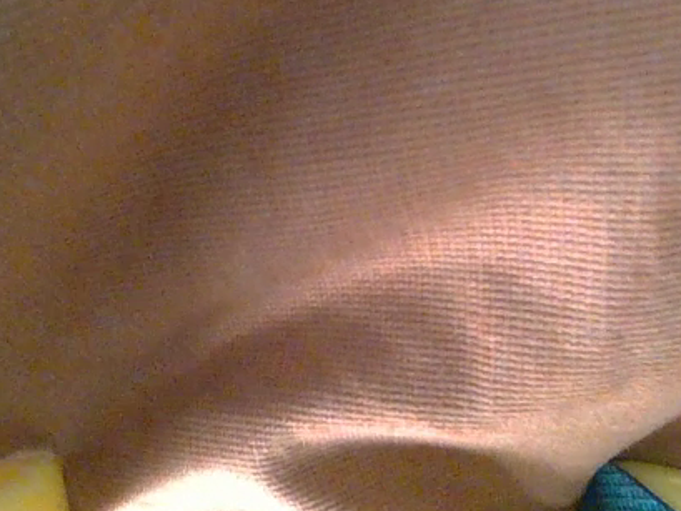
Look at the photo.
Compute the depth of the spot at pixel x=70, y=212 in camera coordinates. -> Its depth is about 73 millimeters.
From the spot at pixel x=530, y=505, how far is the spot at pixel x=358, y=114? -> 59 millimeters
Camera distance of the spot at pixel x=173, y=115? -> It's roughly 71 millimeters from the lens.
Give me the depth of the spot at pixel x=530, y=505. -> Depth: 90 millimeters.
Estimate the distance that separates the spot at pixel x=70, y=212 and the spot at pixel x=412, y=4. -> Roughly 43 millimeters.
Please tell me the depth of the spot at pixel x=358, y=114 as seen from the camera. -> 67 millimeters or so.
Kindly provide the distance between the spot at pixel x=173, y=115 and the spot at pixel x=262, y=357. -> I'd say 31 millimeters.
